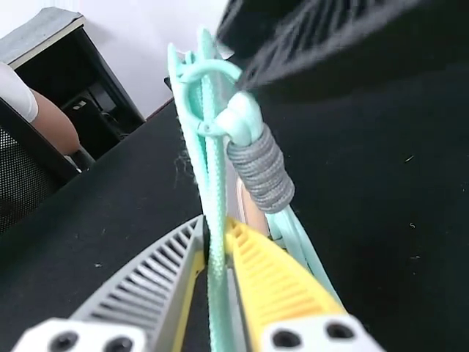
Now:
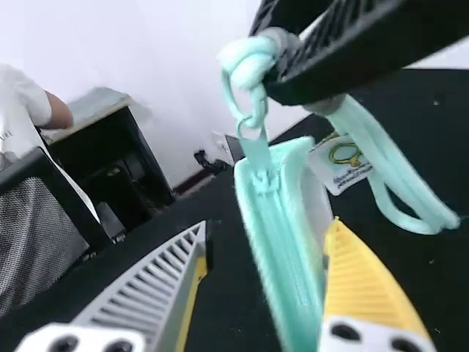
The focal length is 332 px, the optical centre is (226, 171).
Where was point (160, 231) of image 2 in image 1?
[126, 157]
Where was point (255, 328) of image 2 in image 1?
hidden
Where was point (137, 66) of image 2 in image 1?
out of view
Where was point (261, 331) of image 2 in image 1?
hidden
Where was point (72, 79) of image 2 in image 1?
[14, 1]
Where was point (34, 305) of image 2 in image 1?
[2, 245]
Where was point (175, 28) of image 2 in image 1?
out of view
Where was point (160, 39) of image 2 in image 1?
out of view
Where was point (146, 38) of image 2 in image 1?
out of view
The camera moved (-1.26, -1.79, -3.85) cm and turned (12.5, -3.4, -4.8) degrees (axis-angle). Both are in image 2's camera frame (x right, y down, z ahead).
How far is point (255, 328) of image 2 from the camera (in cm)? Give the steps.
Match in image 1: hidden, so can't triangulate
Depth by eye ≈ 33.0 cm
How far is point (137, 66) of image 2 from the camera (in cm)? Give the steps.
Match in image 1: out of view, so can't triangulate
Depth by eye ≈ 169.7 cm
